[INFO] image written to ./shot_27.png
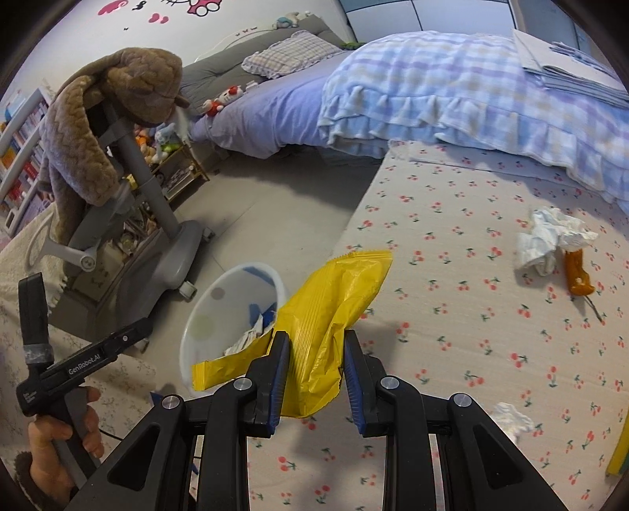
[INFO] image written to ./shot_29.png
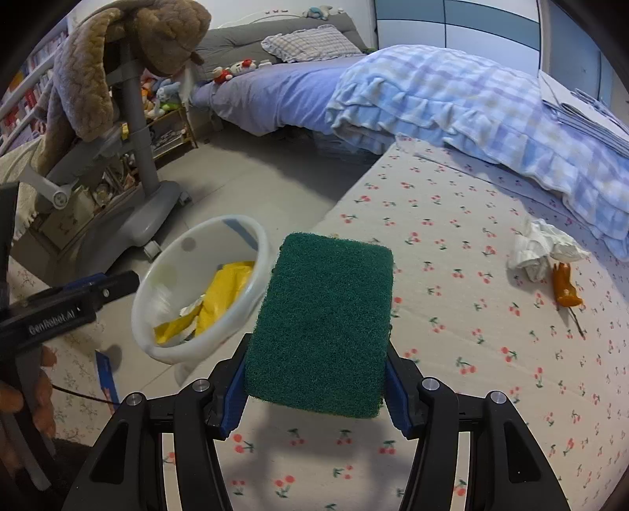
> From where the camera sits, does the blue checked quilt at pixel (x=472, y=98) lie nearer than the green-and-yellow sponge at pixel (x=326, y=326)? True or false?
False
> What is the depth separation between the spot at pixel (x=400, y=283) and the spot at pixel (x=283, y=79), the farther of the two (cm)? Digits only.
42.2
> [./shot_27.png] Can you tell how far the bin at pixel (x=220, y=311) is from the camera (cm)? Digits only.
35.5
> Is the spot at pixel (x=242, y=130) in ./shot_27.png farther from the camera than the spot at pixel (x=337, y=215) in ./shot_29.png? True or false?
True
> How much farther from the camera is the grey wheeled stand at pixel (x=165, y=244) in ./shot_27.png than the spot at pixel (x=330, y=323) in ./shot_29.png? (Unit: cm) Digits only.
83.0
